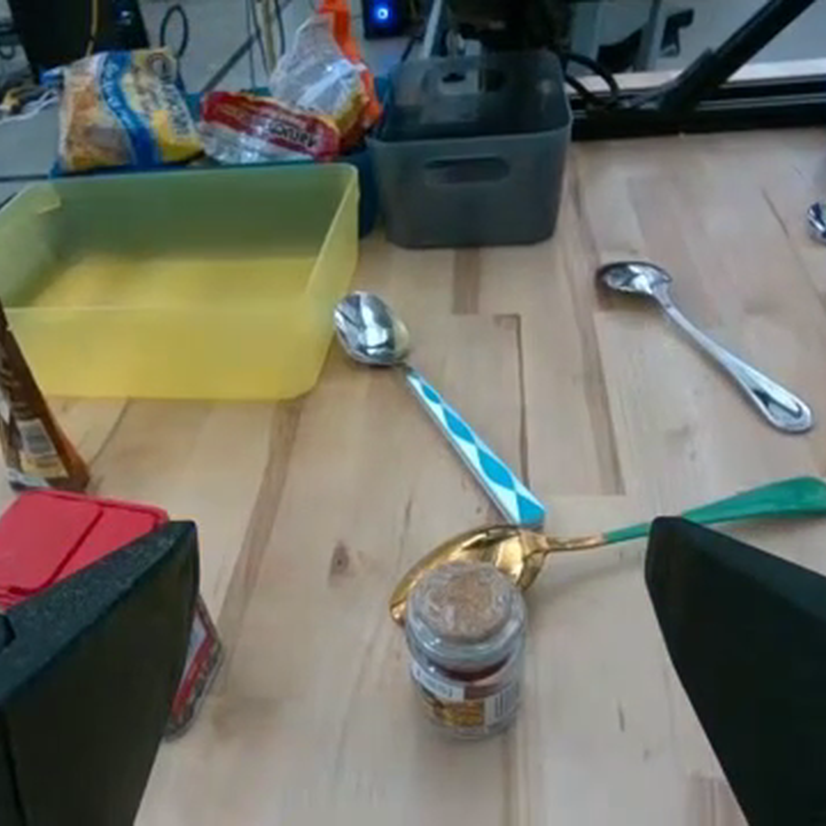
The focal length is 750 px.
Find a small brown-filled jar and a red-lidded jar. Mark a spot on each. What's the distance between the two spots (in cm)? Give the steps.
Small brown-filled jar: pixel (466, 606), depth ≈ 23.8 cm
Red-lidded jar: pixel (58, 528), depth ≈ 25.3 cm
Difference across the image ≈ 13.9 cm
Depth difference = 25.3 - 23.8 = 1.5 cm
Total distance = √(difference across the image² + depth difference²) = √(13.9² + 1.5²) = 14.0 cm
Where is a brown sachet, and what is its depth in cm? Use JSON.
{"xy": [42, 460], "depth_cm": 36.0}
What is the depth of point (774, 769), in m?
0.080
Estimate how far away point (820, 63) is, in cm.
68.9
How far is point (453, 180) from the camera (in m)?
0.500
